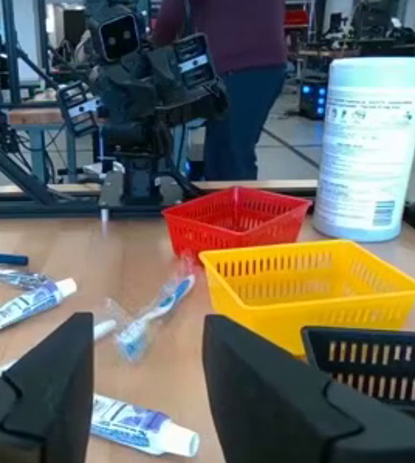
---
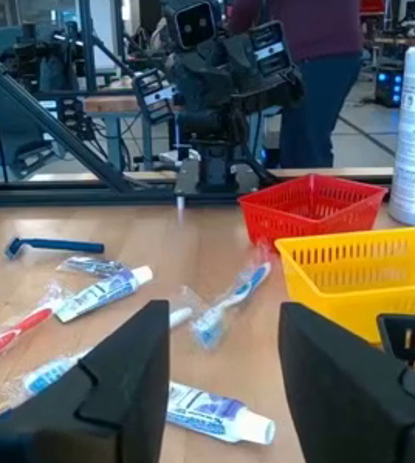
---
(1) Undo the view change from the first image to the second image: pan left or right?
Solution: Right
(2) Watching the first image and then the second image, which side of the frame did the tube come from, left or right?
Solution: Left
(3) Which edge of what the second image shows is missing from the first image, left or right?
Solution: Left
